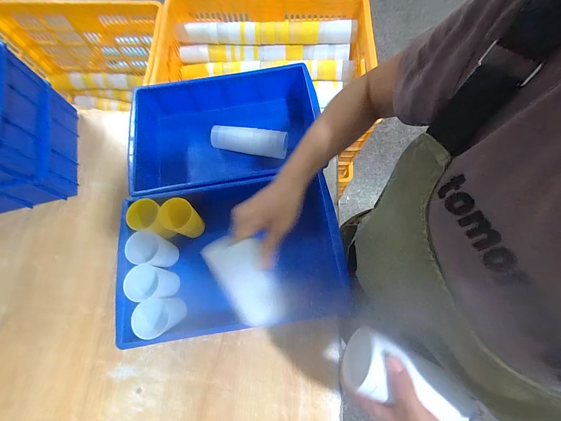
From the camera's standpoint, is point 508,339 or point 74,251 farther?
point 74,251

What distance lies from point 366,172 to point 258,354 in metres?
1.17

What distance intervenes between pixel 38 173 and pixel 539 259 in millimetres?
763

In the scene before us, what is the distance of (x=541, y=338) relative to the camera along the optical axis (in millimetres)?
161

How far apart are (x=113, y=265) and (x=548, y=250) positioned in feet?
2.23

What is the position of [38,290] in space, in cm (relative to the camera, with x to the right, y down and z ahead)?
(-51.3, 16.9, 54.1)

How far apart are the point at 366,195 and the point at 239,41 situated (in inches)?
36.57

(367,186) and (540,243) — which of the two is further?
(367,186)

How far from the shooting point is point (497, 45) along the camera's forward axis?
0.17 meters

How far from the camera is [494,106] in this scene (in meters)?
0.18

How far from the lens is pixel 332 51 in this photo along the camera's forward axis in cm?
83.4

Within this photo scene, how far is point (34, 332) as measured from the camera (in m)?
0.51

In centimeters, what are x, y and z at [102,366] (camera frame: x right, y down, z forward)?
(-34.6, 30.3, 49.6)

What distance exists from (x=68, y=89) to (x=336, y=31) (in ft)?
3.42

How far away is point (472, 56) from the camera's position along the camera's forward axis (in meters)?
0.20

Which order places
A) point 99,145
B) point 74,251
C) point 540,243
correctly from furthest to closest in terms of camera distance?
point 99,145, point 74,251, point 540,243

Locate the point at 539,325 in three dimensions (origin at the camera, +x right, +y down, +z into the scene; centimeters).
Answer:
(16.5, 7.3, 16.3)

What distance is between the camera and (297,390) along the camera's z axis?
48.1cm

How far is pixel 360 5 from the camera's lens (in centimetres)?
77.9

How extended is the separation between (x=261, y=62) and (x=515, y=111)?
2.704 feet

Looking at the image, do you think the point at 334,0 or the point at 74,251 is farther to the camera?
the point at 334,0

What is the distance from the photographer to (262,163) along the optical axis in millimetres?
611

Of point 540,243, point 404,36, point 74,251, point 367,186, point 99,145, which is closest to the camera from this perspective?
point 540,243
